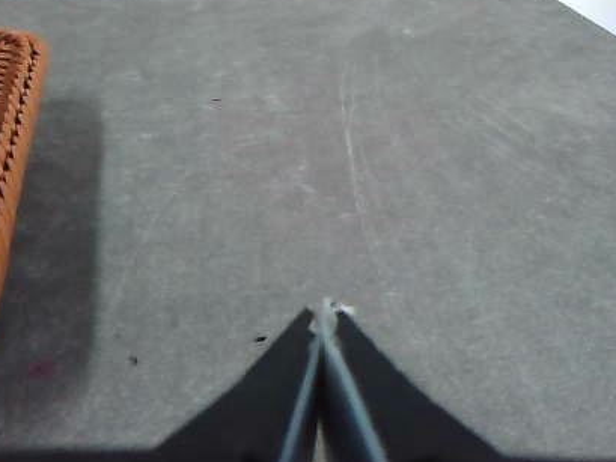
[INFO] camera-to-spot at <187, 280> distance (millimeters): 335
[INFO] distant one of the spot at <449, 59>, the spot at <101, 167>: spot at <449, 59>
[INFO] farther from camera (the spot at <155, 166> vs the spot at <250, 328>): spot at <155, 166>
[INFO] the spot at <449, 59> / the spot at <187, 280> distance (millimeters): 347
[INFO] foreground pick, the spot at <121, 152> vs the spot at <26, 327>: spot at <26, 327>
[INFO] the spot at <155, 166> → the spot at <26, 327> length (millimeters): 143
